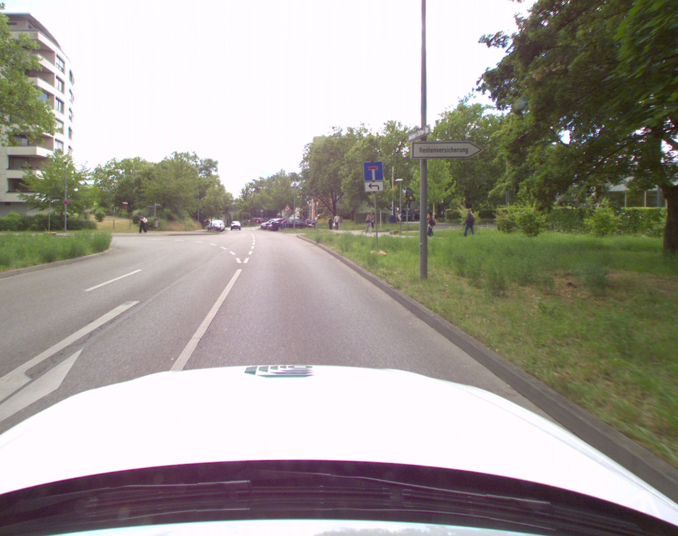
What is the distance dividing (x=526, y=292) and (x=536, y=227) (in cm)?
1865

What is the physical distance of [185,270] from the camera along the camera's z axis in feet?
35.2

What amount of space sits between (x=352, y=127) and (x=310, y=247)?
55.3m

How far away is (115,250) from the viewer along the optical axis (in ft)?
55.3

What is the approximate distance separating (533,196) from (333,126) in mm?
64551

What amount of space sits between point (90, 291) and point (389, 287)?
577 cm

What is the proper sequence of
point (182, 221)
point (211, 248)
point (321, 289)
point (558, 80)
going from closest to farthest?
point (558, 80), point (321, 289), point (211, 248), point (182, 221)

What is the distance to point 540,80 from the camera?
6356 millimetres

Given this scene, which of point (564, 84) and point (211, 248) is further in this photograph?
point (211, 248)

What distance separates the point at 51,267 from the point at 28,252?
1.23 meters

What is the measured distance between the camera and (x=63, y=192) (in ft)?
104

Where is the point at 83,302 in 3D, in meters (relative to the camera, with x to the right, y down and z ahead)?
(-4.40, 0.61, 6.68)

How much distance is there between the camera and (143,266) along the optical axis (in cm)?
1169

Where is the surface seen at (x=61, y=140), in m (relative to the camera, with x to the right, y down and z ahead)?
(-37.25, -16.49, 48.91)

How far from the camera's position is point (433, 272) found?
9.60 m

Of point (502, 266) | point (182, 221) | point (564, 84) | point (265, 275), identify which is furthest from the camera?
point (182, 221)

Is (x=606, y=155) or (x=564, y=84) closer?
(x=564, y=84)

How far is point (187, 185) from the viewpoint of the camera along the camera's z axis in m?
49.7

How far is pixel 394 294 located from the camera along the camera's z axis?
7826 millimetres

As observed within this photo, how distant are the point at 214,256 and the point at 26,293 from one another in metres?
7.31

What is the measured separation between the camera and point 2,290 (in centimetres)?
763

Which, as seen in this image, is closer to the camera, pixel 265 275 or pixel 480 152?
pixel 480 152

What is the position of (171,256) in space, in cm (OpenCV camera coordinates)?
(-615, -38, 1446)
